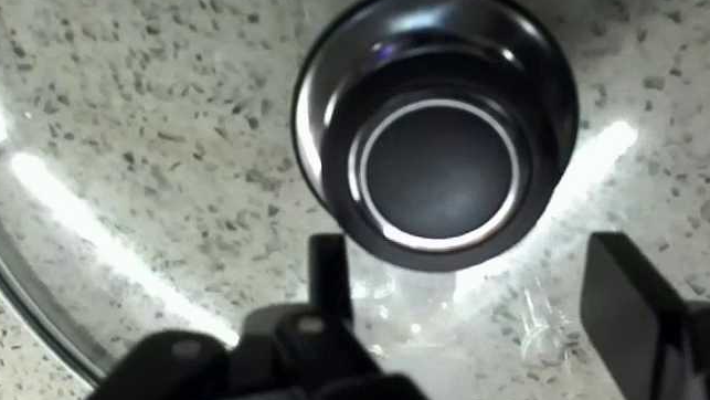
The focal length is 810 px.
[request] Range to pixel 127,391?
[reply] Estimated at 10.7 centimeters.
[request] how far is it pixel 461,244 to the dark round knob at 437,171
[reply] roughly 1.6 centimeters
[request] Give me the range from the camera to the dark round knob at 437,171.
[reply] Depth: 15.8 centimeters.
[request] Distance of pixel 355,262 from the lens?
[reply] 22.9 centimeters, roughly.
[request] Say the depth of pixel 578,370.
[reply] Roughly 24.1 centimeters from the viewpoint.
